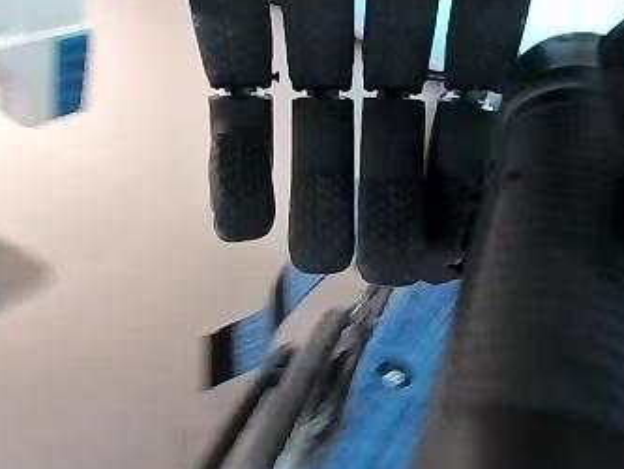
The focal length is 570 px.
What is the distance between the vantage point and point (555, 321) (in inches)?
1.91

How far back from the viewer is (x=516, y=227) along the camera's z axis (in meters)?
0.058

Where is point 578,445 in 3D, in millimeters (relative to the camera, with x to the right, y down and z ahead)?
(19, 15, 41)

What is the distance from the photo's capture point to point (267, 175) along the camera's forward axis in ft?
0.444

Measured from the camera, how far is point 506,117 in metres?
0.074

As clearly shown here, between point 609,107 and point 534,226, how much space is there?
17mm

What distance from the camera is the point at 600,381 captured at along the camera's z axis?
0.146ft

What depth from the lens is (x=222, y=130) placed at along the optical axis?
13.4cm

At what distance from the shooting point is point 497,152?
0.234 feet

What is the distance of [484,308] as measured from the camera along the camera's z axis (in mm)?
53

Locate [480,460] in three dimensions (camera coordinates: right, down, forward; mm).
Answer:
(13, 17, 43)

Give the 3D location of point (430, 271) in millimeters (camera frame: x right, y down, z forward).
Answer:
(26, 8, 121)

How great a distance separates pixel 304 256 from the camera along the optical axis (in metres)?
0.130
